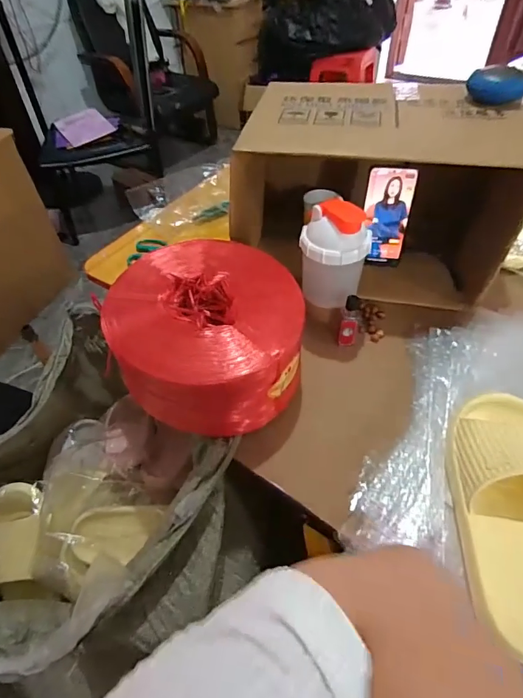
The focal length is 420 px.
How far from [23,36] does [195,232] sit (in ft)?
6.844

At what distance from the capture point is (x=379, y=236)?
0.732 meters

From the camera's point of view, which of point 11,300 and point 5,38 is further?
point 5,38

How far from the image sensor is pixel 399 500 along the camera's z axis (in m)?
0.479

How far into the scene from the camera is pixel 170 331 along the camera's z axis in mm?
533

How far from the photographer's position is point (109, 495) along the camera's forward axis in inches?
27.66

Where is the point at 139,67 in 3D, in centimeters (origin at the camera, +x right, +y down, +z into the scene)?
(-52.6, -120.9, 175.5)

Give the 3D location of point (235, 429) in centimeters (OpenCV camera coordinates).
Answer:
(-3.8, 11.3, 59.1)

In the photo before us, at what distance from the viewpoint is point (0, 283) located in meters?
1.723

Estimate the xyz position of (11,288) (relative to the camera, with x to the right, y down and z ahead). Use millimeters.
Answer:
(-1120, -272, 1789)

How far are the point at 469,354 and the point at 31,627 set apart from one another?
63.8cm

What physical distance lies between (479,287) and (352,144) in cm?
30.7

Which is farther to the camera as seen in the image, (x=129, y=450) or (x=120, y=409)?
(x=120, y=409)

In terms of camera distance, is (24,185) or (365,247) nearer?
(365,247)

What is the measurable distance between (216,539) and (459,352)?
1.338 ft

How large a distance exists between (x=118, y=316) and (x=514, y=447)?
1.579ft

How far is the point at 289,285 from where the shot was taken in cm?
56.9

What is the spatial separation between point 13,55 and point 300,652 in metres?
2.911

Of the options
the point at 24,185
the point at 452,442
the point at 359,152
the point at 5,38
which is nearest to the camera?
the point at 452,442

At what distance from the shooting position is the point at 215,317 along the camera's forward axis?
0.606 meters

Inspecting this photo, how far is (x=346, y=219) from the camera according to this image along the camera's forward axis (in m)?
0.560

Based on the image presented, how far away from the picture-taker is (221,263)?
1.983 ft

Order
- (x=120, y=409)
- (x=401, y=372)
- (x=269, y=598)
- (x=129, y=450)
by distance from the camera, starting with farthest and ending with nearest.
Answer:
(x=120, y=409) > (x=129, y=450) > (x=401, y=372) > (x=269, y=598)
